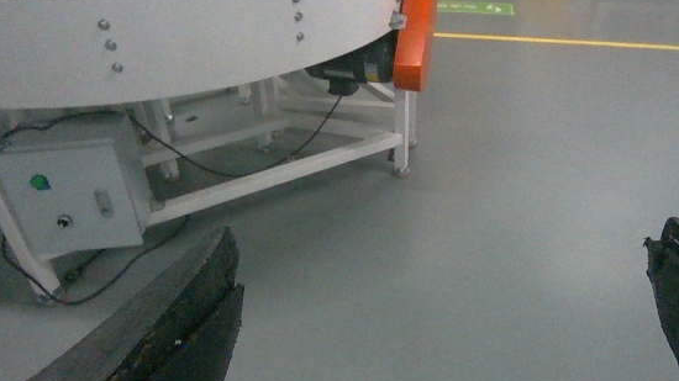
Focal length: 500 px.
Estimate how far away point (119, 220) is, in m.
1.25
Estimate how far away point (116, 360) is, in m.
0.07
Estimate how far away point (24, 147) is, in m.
1.12
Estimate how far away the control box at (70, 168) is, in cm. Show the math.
Real size ~ 33.0 cm
Endpoints: (63, 121), (83, 249)
Apparent size = sqrt((83 - 63)**2 + (249 - 121)**2) = 130 px
Depth = focal length * real size / apparent size = 500 * 33.0 / 130 = 126.9 cm
